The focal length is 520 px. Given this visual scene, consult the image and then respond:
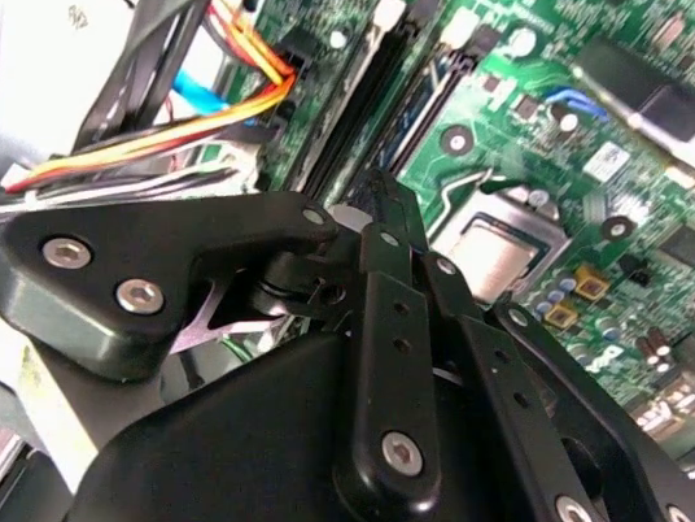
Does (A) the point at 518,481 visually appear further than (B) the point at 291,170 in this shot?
No

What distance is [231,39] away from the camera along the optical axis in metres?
0.129

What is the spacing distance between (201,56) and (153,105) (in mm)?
47

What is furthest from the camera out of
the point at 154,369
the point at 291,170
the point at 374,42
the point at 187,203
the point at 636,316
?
the point at 636,316

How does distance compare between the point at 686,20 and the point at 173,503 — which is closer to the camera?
the point at 173,503

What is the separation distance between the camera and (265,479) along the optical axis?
0.207 ft

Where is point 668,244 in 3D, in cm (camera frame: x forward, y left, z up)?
(20.3, -12.8, 0.7)

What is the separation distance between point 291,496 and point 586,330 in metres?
0.207

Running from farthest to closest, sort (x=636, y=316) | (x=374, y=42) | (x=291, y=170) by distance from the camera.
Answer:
(x=636, y=316), (x=291, y=170), (x=374, y=42)

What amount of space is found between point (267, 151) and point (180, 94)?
0.174ft

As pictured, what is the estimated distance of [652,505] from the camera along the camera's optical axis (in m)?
0.084

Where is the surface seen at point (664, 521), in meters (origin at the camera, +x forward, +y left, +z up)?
(0.082, -0.050, -0.041)

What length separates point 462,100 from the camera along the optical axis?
0.176 metres

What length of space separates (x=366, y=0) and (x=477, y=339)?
0.376ft

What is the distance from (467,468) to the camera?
0.079m

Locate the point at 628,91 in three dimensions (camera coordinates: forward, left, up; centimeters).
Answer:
(11.2, -6.2, 3.8)

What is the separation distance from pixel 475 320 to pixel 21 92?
203 mm

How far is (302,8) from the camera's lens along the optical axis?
0.160 m

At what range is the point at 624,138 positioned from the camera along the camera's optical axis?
18.0 cm

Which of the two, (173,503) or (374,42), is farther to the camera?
(374,42)

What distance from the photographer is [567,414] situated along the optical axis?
0.347ft

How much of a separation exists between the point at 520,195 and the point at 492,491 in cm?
13.7

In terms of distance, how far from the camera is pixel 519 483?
0.072 meters
